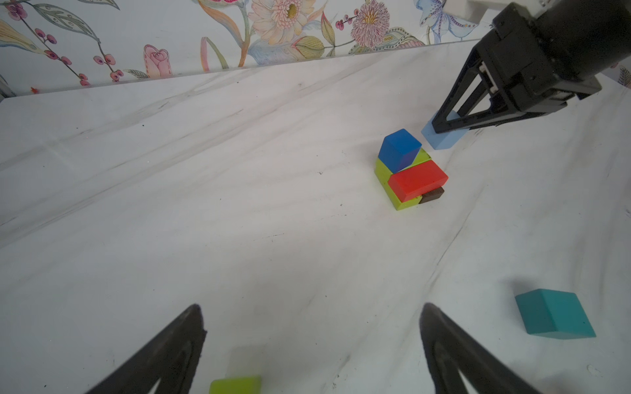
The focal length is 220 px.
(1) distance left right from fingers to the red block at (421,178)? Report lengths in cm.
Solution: 12.9 right
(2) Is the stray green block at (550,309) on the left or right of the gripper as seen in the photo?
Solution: right
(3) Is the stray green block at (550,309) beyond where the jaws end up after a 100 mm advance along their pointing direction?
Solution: nope
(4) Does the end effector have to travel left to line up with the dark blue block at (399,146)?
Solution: nope
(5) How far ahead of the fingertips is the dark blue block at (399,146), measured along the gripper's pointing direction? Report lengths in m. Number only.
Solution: 0.172
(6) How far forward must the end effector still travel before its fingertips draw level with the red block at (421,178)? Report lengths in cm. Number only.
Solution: 17.1
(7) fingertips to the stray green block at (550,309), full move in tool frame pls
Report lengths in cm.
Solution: 19.7 right, 7.6 down, 5.8 forward
